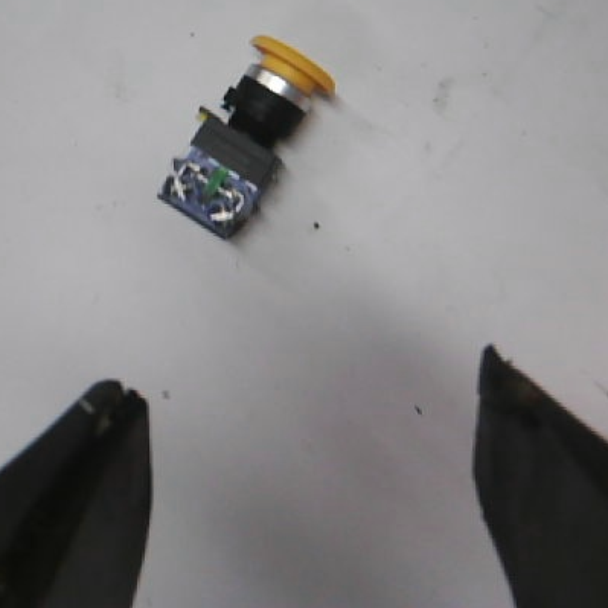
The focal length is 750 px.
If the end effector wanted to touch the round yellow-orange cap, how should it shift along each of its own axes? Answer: 1.0cm to the left / 3.2cm up / 18.6cm forward
